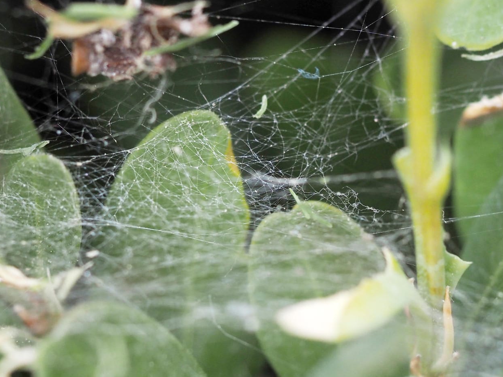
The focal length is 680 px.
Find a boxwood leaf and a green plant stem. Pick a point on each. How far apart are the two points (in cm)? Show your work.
Boxwood leaf: pixel (353, 306), depth ≈ 5.8 cm
Green plant stem: pixel (423, 158), depth ≈ 5.8 cm
Offset in the image plane ≈ 1.4 cm
Depth offset = 5.8 - 5.8 = 0.0 cm
Distance = sqrt(offset in the image plane^2 + depth offset^2) = sqrt(1.4^2 + 0.0^2) = 1.4 cm
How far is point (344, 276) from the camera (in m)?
0.083
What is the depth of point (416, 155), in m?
0.057
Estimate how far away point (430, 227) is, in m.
0.064
